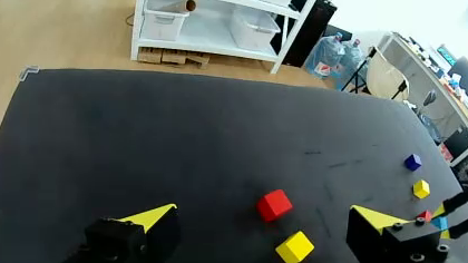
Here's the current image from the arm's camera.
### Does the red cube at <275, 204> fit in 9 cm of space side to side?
Yes

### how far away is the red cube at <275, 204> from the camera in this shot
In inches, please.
11.1 in

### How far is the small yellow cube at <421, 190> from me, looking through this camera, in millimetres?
442 mm

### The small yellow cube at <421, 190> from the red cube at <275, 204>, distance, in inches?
15.6 in

